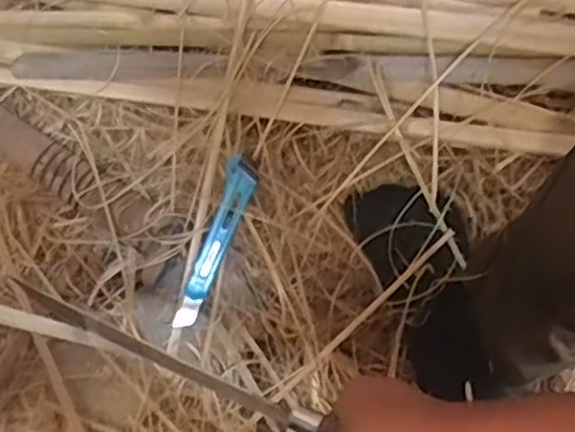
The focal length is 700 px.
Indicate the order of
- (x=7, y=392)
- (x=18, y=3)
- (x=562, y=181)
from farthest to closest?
(x=18, y=3) → (x=7, y=392) → (x=562, y=181)

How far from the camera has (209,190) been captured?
66.5 centimetres

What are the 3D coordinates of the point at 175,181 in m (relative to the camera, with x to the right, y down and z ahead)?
(-0.114, -0.035, 0.704)

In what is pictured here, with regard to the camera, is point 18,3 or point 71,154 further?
point 18,3

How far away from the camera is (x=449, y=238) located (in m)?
0.679

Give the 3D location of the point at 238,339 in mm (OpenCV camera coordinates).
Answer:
(-47, 117, 660)

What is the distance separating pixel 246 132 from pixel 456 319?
0.860 ft

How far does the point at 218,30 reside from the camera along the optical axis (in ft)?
2.250

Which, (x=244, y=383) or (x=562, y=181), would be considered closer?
(x=562, y=181)

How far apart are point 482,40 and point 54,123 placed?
0.448 metres

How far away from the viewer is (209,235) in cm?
65.9

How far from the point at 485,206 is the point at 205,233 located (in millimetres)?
270

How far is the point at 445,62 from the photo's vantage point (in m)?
0.653

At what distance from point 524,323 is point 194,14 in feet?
1.386

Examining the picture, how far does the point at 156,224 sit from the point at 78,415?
0.626ft

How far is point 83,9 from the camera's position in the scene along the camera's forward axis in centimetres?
72.4

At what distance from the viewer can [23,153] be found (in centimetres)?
72.9

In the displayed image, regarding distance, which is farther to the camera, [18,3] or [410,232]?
[18,3]

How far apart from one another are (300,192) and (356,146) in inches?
3.08

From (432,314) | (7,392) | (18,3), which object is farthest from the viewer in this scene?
(18,3)

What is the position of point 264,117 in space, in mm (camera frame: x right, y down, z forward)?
(-23, -96, 682)

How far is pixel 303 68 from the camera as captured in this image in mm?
677

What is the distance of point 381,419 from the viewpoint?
1.191 ft
